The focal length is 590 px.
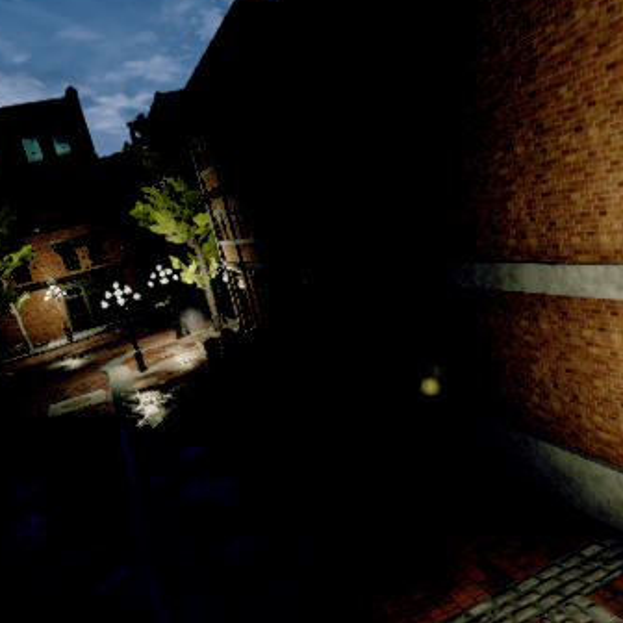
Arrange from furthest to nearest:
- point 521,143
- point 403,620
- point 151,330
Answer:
point 151,330, point 521,143, point 403,620

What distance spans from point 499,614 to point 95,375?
23247mm

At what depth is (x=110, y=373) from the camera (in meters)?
25.3

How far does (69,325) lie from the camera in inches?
1639

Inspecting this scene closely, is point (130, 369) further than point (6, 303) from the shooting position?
No

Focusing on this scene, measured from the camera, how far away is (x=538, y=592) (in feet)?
21.8

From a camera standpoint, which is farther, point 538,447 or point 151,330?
point 151,330

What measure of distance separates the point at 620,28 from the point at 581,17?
0.52 m

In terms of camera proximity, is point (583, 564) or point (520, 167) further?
point (520, 167)

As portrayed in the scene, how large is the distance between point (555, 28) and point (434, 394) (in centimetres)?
669

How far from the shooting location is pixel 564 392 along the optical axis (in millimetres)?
7903

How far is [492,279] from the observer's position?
858 cm

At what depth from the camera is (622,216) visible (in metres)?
6.36

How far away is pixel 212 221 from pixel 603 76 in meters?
20.3

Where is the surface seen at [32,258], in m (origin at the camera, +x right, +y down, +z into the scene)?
(-17.78, -3.16, 38.75)

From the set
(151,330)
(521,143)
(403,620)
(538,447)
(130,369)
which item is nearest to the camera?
(403,620)

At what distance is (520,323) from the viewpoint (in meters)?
8.42

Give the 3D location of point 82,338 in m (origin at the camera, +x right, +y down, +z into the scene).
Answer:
(-14.88, 1.94, 39.00)

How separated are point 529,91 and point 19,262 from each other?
37.4 m

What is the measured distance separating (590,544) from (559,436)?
154 centimetres

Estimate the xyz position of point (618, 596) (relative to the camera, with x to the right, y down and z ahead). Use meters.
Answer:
(3.44, 3.21, 6.31)

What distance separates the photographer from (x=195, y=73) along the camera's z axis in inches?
773

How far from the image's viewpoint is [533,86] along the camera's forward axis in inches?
279
